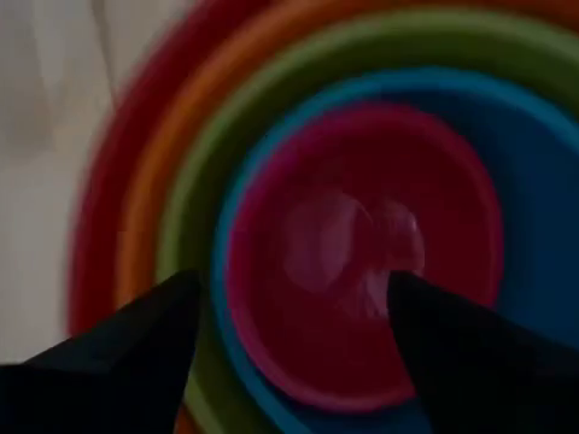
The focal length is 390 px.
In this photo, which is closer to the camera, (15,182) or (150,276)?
(150,276)

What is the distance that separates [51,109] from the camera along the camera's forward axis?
25.0 centimetres

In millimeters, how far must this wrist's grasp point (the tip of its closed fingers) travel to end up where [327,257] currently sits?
49

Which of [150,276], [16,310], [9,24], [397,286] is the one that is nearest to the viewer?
[397,286]

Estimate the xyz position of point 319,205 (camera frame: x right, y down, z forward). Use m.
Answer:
(0.012, -0.005, 0.158)

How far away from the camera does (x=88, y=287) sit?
0.123 metres

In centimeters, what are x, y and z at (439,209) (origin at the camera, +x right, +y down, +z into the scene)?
(5.5, -0.3, 14.6)

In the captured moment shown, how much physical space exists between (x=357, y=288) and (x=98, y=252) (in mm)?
96

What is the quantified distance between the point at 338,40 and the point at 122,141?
0.082 m

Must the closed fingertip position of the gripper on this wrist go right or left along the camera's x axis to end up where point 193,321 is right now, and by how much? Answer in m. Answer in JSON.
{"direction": "left", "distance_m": 0.027}

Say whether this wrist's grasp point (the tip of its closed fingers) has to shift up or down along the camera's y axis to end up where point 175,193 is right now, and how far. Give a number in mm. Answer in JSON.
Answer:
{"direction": "up", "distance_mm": 29}

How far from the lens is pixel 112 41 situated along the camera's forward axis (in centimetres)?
25.1

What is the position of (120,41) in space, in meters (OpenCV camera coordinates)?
(-0.111, -0.115, 0.250)

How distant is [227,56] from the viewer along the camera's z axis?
0.136 meters

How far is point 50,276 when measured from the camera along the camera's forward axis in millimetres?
237

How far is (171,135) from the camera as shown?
0.137 meters

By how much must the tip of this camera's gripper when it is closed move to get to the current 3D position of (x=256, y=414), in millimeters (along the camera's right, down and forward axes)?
(-16, 47, 22)

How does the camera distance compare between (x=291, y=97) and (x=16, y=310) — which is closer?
(x=291, y=97)

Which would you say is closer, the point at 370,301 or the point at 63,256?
the point at 370,301

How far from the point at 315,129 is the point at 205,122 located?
4.0 centimetres

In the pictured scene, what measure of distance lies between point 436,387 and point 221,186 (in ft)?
0.317

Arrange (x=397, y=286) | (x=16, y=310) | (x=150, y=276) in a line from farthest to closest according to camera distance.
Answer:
(x=16, y=310), (x=150, y=276), (x=397, y=286)

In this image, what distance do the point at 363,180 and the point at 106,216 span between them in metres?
0.095

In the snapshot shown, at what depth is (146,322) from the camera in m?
0.069

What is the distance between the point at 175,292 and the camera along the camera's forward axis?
0.279ft

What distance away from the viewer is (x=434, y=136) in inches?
5.31

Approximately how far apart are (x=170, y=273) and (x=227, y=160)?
0.151 ft
